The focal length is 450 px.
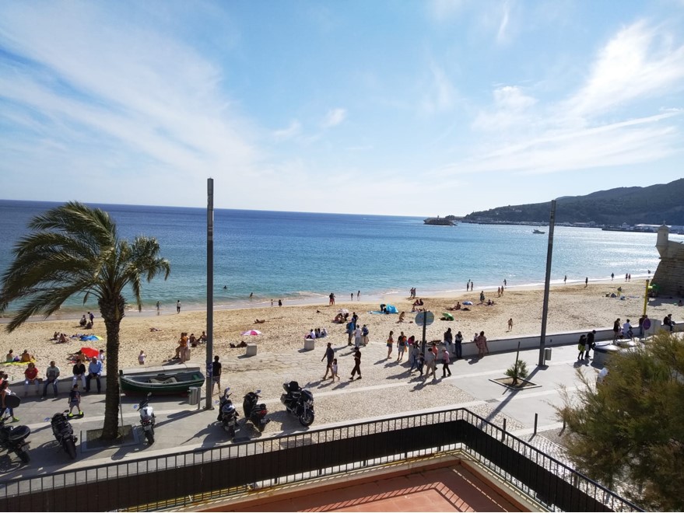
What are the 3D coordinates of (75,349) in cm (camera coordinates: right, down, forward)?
(-1374, 480, 2322)

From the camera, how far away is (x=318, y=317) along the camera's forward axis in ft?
108

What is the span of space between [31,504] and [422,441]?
6010mm

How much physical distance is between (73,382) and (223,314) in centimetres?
2155

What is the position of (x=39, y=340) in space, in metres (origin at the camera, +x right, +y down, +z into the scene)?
(-17.14, 4.78, 25.45)

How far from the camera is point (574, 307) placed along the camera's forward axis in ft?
125

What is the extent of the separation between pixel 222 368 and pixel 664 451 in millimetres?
14287

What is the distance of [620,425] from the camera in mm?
6836

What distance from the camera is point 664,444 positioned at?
6.40 metres

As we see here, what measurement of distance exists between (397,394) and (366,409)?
1648 millimetres

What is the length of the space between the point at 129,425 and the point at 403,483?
25.0ft

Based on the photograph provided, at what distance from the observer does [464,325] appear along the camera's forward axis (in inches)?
1192

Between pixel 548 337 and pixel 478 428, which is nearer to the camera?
pixel 478 428

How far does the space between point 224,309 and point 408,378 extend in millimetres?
25306

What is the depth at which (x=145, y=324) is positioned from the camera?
3077 centimetres

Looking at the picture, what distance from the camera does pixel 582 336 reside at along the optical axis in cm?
1788

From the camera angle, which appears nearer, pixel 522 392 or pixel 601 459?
pixel 601 459

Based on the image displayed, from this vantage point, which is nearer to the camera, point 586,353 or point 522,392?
point 522,392

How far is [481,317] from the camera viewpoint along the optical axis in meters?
33.9

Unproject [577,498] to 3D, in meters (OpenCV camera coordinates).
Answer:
(3.26, 3.35, 6.21)

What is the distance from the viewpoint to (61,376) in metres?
16.7

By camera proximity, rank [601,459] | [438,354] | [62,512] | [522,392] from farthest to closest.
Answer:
[438,354] > [522,392] > [601,459] > [62,512]

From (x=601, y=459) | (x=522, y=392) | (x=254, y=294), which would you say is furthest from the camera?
(x=254, y=294)
